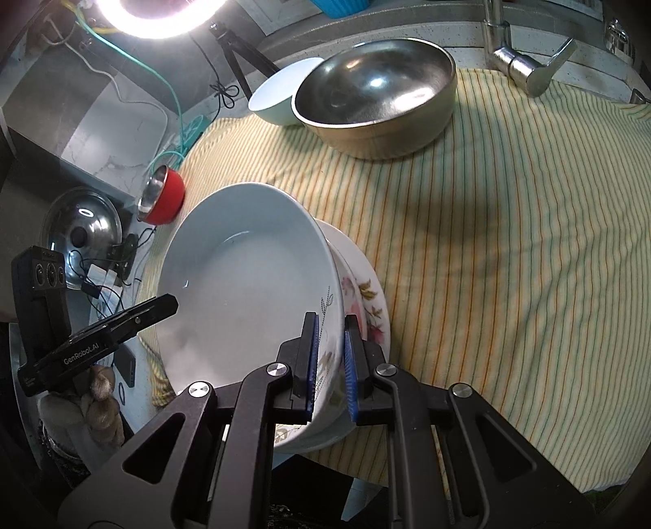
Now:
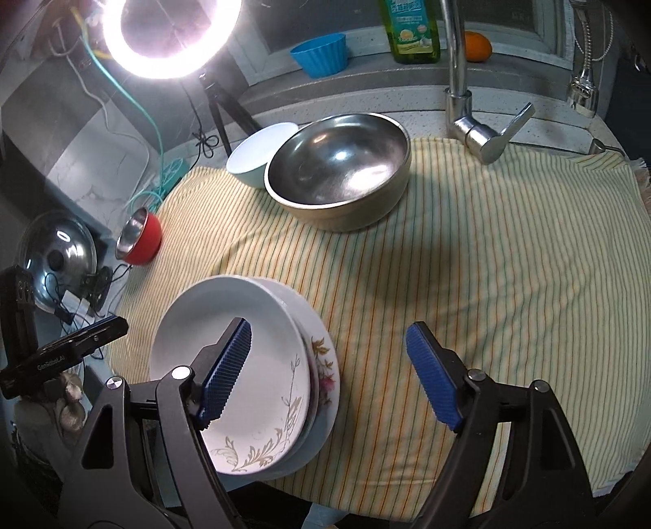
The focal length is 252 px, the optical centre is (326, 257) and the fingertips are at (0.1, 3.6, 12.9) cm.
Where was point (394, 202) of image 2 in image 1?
[439, 128]
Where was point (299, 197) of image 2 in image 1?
[333, 122]
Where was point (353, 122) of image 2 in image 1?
[387, 46]
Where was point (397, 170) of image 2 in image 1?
[441, 89]
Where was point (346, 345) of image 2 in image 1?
[395, 289]
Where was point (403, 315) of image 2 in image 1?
[459, 254]
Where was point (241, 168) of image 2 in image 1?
[264, 103]
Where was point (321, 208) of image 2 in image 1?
[361, 125]
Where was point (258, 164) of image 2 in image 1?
[284, 97]
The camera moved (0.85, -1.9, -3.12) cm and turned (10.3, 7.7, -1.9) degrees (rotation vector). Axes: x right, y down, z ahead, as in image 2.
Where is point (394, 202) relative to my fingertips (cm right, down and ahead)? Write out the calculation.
Same point in image 1: (439, 128)
Lens distortion: too large to triangulate
Depth by eye ~ 21.8 cm
Right of the camera ~ 6.1 cm
Down from the camera ~ -4.9 cm
From the fingertips = (right, down, depth) - fingertips = (6.1, -4.9, 21.8) - (0.1, 3.6, 12.9) = (6.0, -8.5, 8.9) cm
Between the fingers? no
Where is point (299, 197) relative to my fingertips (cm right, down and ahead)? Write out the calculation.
Same point in image 1: (333, 122)
Lens distortion: too large to triangulate
Depth by eye ~ 25.1 cm
Right of the camera = (x - centre x) * depth / focal length = (299 - 326) * 25.1 / 252 = -2.7 cm
Down from the camera = (y - centre y) * depth / focal length = (197 - 257) * 25.1 / 252 = -6.0 cm
From the fingertips = (right, down, depth) - fingertips = (-2.7, -6.0, 25.1) - (0.1, 3.6, 12.9) = (-2.8, -9.6, 12.2) cm
Between the fingers? no
